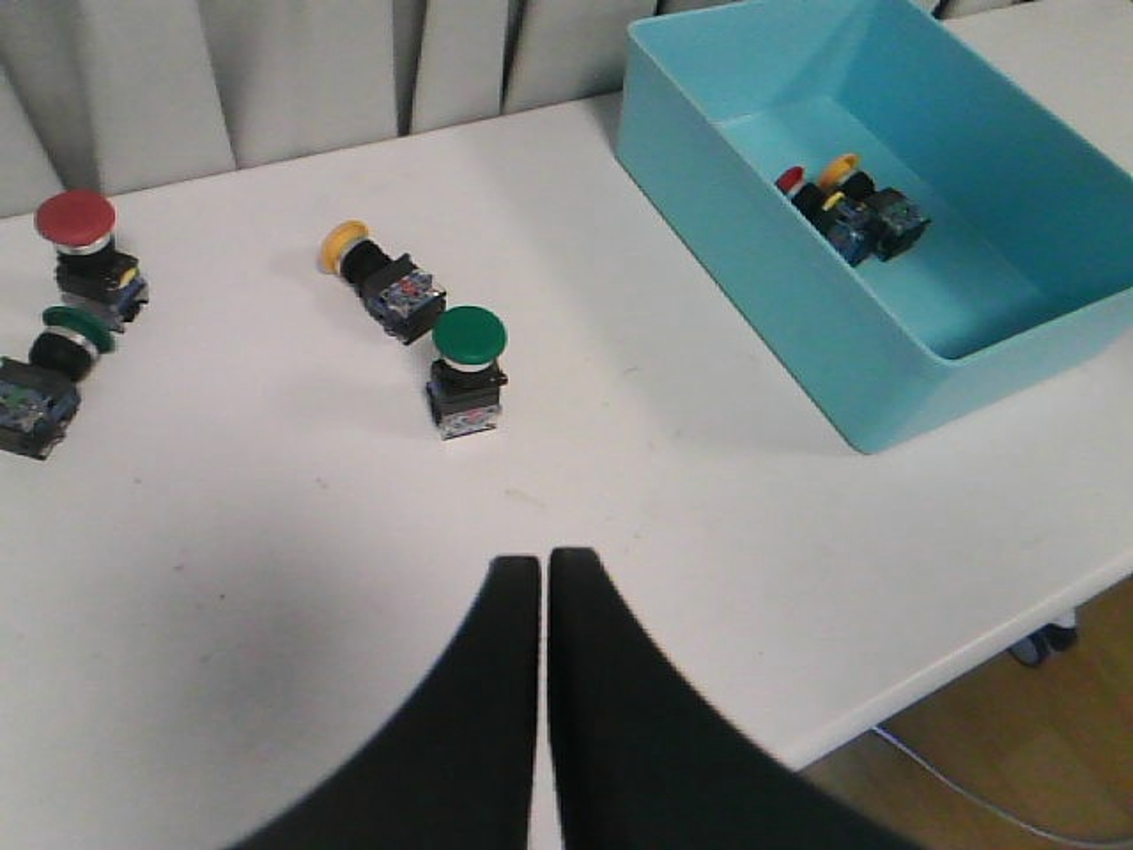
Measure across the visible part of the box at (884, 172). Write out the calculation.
Actual size ~ 25.2 cm
Endpoints: (732, 298), (1001, 76)
Size in the image = sqrt((1001 - 732)**2 + (298 - 76)**2) = 349 px
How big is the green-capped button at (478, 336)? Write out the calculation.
Actual size ~ 3.7 cm
Endpoints: (432, 336), (505, 336)
Size in the image = 505 - 432 = 73 px
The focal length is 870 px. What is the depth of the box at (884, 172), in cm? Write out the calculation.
Distance from the camera = focal length * actual size / size in the image = 870 * 25.2 / 349 = 62.8 cm
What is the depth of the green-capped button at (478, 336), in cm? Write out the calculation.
Distance from the camera = focal length * actual size / size in the image = 870 * 3.7 / 73 = 44.1 cm
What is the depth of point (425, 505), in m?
0.462
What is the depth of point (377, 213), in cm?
58.4
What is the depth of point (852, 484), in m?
0.510
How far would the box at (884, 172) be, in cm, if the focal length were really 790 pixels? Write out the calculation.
Distance from the camera = focal length * actual size / size in the image = 790 * 25.2 / 349 = 57.0 cm
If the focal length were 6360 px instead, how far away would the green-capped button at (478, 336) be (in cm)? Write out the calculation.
Distance from the camera = focal length * actual size / size in the image = 6360 * 3.7 / 73 = 322.4 cm
